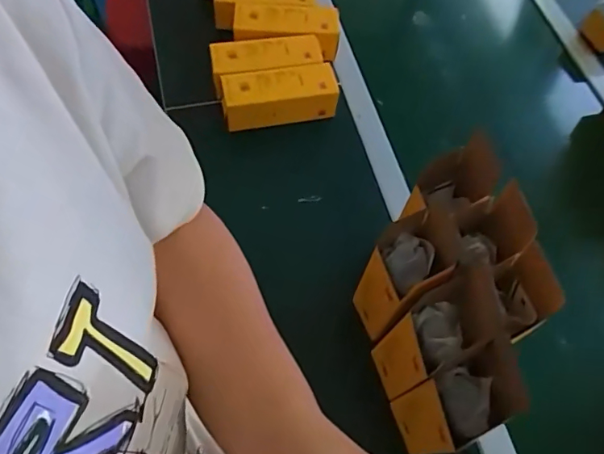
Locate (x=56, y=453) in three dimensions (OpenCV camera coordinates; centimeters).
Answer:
(-8.2, 7.5, 16.2)

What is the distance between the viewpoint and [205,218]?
1.209ft

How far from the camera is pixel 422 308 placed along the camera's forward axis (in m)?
0.488

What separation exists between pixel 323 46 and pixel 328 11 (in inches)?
2.69

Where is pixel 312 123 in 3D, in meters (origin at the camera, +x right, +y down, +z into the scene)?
(0.017, -0.169, 0.794)

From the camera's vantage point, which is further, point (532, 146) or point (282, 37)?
point (532, 146)

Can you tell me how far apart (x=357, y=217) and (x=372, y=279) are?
0.240 meters

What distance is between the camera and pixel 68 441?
166mm

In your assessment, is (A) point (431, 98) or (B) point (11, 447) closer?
(B) point (11, 447)

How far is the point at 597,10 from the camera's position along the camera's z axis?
88.7 cm

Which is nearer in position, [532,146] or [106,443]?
[106,443]

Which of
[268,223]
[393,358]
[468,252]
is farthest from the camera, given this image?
[268,223]

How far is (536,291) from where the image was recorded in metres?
0.456

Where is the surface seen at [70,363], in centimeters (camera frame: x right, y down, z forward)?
(-8.0, 4.7, 16.8)

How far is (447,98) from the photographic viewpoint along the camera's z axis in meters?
1.167

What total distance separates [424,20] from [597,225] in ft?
1.789

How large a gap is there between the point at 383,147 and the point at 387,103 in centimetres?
45.9

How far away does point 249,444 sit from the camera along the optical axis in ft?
0.862

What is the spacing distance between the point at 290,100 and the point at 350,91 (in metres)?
0.140

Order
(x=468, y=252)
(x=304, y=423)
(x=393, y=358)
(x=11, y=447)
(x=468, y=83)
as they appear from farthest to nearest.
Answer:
1. (x=468, y=83)
2. (x=393, y=358)
3. (x=468, y=252)
4. (x=304, y=423)
5. (x=11, y=447)

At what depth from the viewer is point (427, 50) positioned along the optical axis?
3.492 feet

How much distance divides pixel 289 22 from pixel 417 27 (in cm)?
34.4

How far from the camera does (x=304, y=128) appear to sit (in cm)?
80.7
